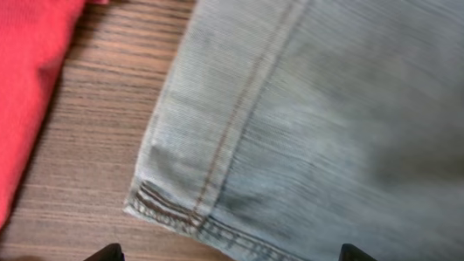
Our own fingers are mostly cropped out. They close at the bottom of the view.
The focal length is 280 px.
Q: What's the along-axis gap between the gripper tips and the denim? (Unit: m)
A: 0.042 m
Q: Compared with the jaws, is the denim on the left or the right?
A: Right
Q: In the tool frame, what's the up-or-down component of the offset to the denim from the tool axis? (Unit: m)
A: 0.025 m up
